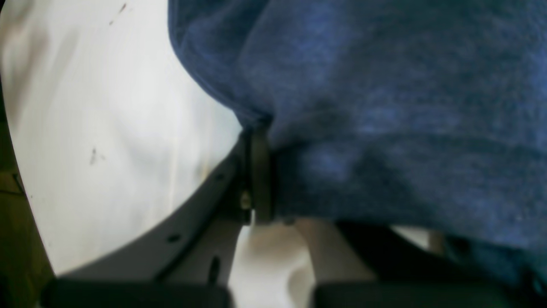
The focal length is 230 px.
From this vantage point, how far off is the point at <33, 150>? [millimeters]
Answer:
227 mm
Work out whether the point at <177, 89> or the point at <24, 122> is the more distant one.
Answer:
the point at <24, 122>
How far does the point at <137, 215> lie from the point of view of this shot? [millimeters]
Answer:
165 mm
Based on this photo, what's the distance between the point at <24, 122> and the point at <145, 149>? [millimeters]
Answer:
189 mm
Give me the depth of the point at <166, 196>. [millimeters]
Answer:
154 mm
